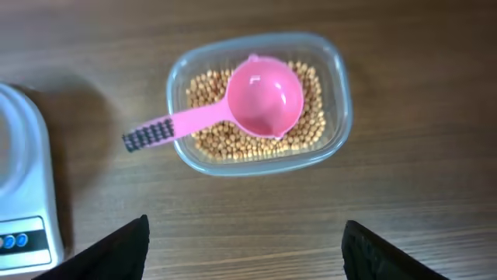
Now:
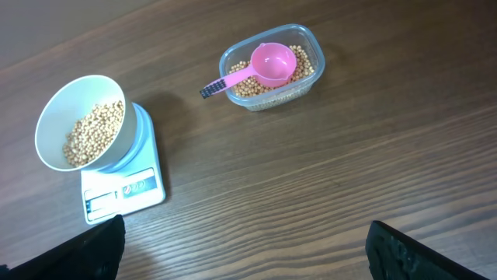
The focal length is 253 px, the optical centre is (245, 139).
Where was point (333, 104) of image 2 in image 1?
[335, 169]
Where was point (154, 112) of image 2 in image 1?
[53, 107]
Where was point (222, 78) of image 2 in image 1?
[169, 118]
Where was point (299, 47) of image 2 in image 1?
[312, 69]
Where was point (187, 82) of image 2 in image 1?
[115, 68]
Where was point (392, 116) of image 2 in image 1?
[407, 206]
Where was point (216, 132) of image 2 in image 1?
[154, 171]
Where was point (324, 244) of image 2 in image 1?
out of view
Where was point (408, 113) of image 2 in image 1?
[428, 206]
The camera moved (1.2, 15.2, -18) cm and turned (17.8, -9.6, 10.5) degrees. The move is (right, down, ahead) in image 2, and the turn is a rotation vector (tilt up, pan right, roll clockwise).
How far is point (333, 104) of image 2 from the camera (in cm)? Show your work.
Match in image 1: (335, 169)
Lens distortion: small
Without the rotation = (335, 169) rotated by (-17.8, 9.6, -10.5) degrees = (409, 236)
Parallax in y = 236 - 104 = 132 px
Pixels from centre = 236 - 139 = 97 px
Depth = (focal length * move down - pixels from centre * move ahead) / parallax = (253 * 15.2 - 97 * (-18)) / 132 = (3845.6 - (-1746)) / 132 = 5591.6 / 132 = 42.4 cm
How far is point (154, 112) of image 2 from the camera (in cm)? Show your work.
Match in image 1: (53, 107)
Lens distortion: small
Without the rotation = (53, 107) rotated by (-17.8, 9.6, -10.5) degrees = (113, 215)
Parallax in y = 215 - 112 = 103 px
Pixels from centre = 215 - 139 = 76 px
Depth = (focal length * move down - pixels from centre * move ahead) / parallax = (253 * 15.2 - 76 * (-18)) / 103 = (3845.6 - (-1368)) / 103 = 5213.6 / 103 = 50.6 cm
